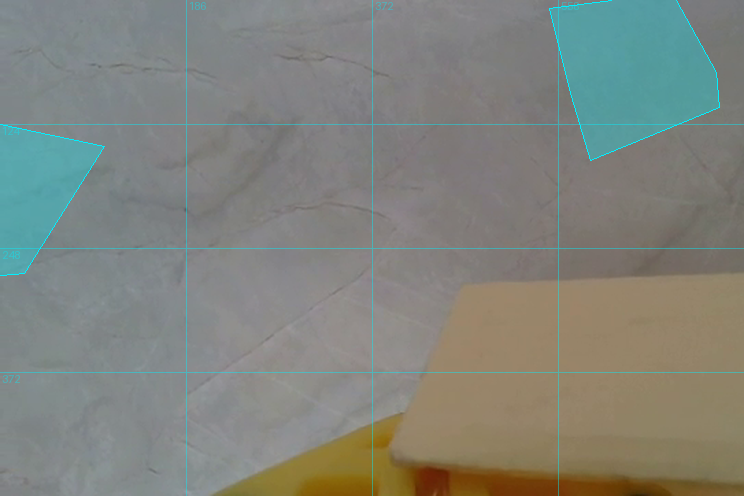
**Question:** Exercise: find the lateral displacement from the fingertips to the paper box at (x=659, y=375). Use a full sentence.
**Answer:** The TCP must translate sideways to align with the paper box at (x=659, y=375), by 2.9 centimeters to the right.

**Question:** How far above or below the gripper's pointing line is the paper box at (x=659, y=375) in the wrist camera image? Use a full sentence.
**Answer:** Seen from the wrist camera, the paper box at (x=659, y=375) sits off the gripper axis vertically, at 2.6 centimeters up.

